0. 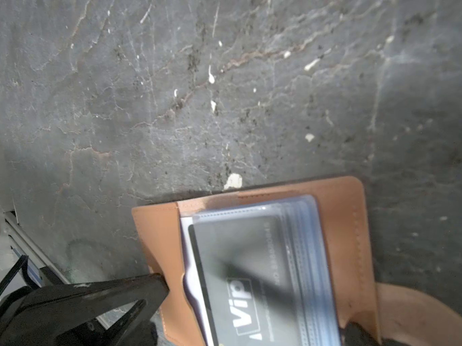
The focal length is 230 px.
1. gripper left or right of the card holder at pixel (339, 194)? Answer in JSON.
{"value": "left"}
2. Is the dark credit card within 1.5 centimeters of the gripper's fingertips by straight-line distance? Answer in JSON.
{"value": false}
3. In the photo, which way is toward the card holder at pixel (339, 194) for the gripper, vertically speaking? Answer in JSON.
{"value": "up"}
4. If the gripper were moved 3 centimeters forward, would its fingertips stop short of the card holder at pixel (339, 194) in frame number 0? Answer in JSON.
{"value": false}
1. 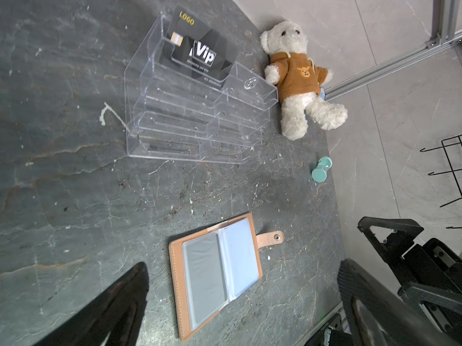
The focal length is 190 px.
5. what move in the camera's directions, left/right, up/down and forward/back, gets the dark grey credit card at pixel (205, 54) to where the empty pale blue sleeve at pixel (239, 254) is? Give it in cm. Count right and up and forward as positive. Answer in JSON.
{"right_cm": 3.7, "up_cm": -24.9, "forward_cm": 8.3}
